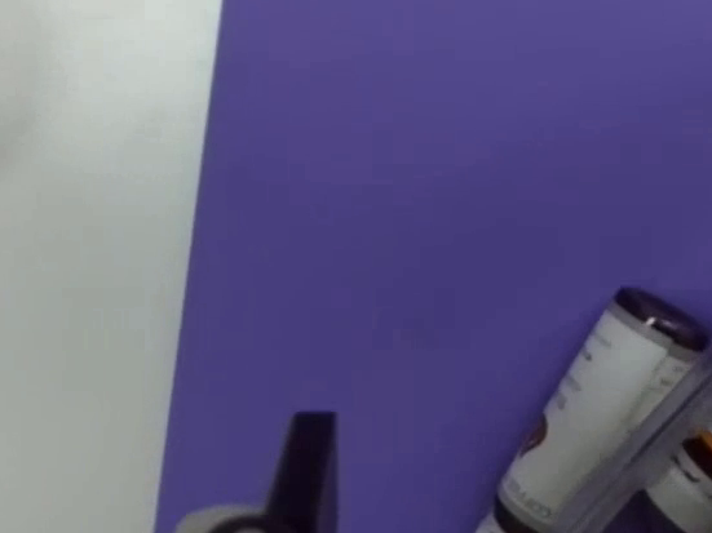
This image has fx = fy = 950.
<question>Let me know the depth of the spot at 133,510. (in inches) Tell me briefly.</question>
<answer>Estimated at 10.7in.</answer>
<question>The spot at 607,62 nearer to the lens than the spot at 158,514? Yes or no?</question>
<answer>yes</answer>
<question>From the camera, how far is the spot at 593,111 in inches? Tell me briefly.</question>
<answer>Maybe 8.8in.</answer>
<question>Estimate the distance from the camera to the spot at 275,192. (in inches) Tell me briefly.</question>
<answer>Roughly 9.7in from the viewpoint.</answer>
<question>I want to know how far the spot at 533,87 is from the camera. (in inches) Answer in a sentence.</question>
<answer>The camera is 8.9in from the spot at 533,87.</answer>
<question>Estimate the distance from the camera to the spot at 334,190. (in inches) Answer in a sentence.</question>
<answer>It's roughly 9.5in from the lens.</answer>
